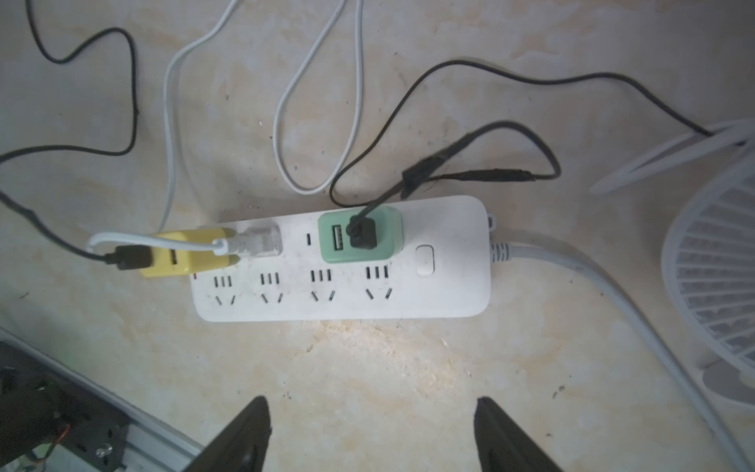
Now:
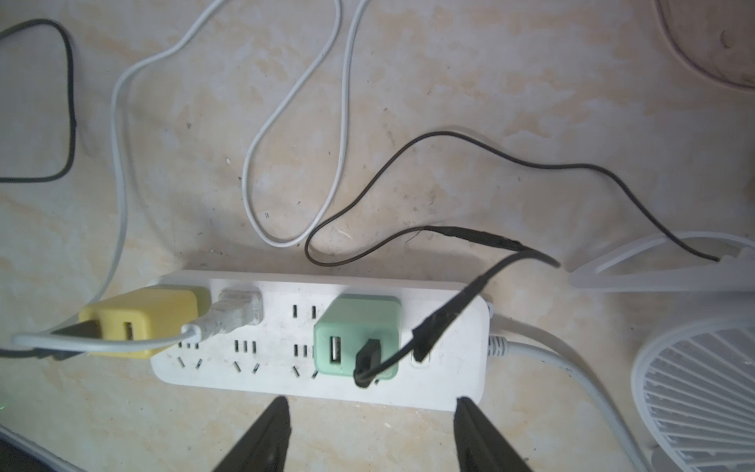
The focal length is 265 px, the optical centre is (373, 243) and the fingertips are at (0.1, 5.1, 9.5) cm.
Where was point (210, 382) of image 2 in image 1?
[244, 316]
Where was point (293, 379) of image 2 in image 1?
[313, 303]
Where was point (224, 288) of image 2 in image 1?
[248, 227]
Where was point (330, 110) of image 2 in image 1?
[346, 63]
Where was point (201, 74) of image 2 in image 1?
[235, 51]
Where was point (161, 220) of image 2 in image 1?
[208, 183]
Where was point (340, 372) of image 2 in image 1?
[344, 256]
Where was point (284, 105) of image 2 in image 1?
[305, 64]
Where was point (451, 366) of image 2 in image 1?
[456, 271]
